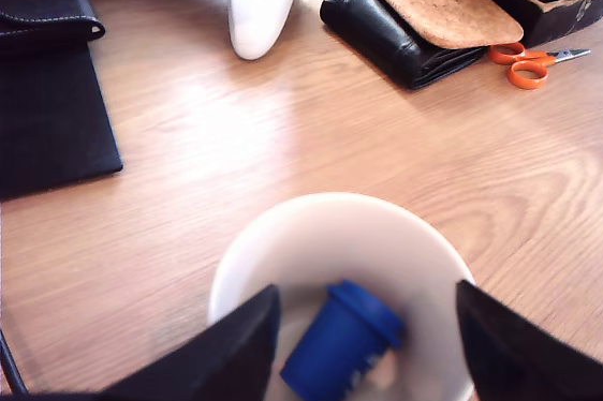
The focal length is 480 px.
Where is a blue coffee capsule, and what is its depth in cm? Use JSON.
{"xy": [341, 346], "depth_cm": 17.4}
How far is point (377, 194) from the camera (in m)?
0.280
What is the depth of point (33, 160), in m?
0.248
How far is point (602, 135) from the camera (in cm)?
35.2
